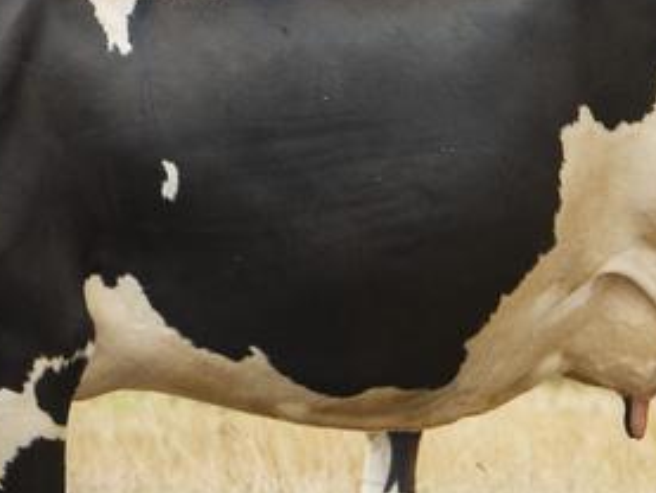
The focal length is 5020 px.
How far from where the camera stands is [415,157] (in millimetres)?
12605

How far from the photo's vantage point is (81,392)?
42.9ft

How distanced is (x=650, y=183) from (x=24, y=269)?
1607 millimetres

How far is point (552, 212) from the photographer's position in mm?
12683

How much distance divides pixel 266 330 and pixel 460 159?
0.65m

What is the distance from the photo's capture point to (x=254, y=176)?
12548 mm

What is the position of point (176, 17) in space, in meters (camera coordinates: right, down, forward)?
(-0.39, -0.58, 12.76)

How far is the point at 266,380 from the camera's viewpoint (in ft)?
42.0

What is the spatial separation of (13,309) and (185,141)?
0.60 m

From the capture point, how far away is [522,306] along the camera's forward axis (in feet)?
42.2

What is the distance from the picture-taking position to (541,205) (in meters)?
12.7

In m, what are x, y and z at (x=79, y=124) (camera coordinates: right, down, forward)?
(-0.62, -0.30, 12.54)

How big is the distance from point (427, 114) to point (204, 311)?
29.4 inches

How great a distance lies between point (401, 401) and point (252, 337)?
1.86ft

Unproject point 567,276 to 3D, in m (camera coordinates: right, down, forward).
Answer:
(0.61, 0.08, 12.87)

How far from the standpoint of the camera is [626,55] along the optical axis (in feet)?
42.0

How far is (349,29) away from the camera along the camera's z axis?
12743 mm

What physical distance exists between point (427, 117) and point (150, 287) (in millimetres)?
818
